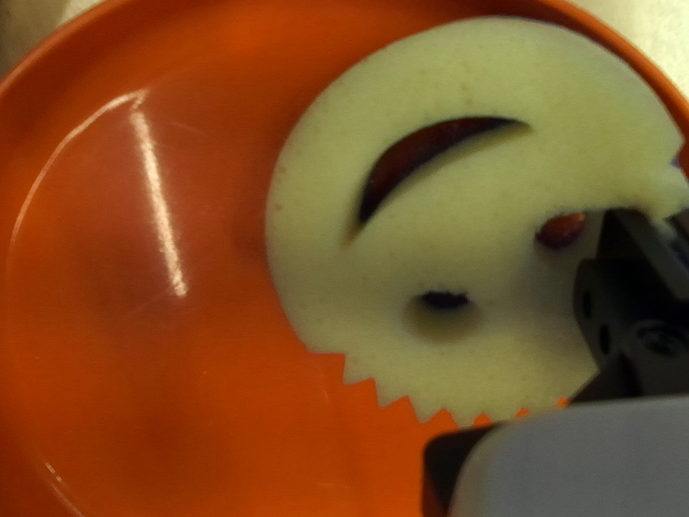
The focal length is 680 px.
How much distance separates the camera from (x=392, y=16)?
17.6 centimetres

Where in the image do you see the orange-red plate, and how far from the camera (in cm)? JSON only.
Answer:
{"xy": [149, 410], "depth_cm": 23.2}

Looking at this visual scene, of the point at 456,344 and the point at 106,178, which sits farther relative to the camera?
the point at 106,178

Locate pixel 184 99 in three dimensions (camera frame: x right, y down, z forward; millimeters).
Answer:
(-45, -45, 190)

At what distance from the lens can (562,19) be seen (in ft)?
0.518

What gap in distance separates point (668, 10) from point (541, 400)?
0.111m

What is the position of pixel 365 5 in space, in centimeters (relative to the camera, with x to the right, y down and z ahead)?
(0.6, -6.6, 17.4)

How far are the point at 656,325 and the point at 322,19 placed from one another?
0.116 meters

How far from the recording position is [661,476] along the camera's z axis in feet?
0.221

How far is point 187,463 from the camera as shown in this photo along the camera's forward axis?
0.241 metres

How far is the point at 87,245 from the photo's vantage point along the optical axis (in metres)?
0.208

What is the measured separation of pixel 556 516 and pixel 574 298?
0.091m

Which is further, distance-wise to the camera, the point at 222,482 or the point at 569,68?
the point at 222,482

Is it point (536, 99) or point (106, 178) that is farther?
point (106, 178)

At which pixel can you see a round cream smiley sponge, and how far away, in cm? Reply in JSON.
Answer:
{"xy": [477, 246], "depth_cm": 15.4}

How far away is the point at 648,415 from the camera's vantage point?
75 mm

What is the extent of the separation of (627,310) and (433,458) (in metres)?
0.051

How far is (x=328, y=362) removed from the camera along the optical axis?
22.4 centimetres

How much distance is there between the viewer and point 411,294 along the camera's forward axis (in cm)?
16.3
